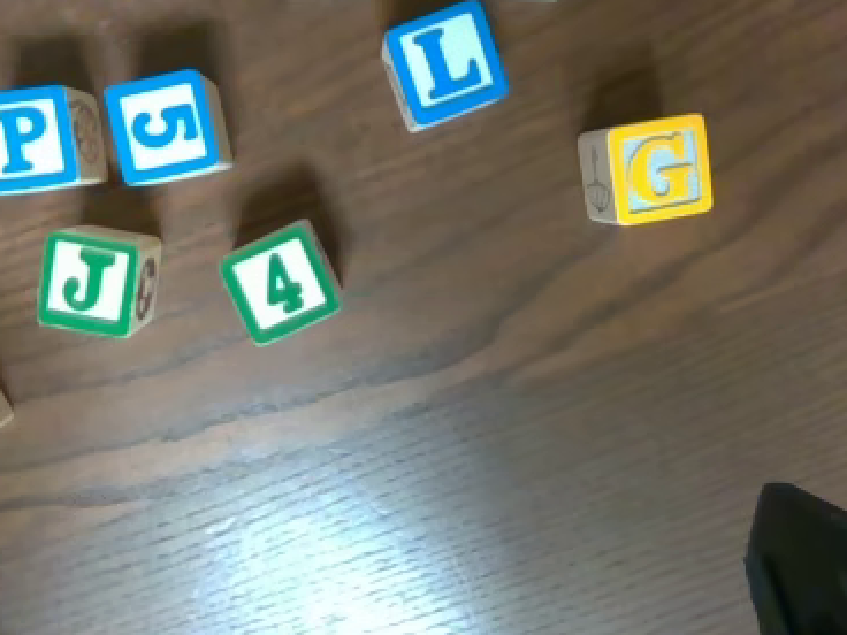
[request] Horizontally, is the green-faced cube at <277, 270> on the left of the gripper?
(a) Yes (b) No
[reply] a
[request] moving the gripper 260 mm forward: do the fingertips end up past the green-faced cube at <277, 270>?
(a) No (b) Yes
[reply] b
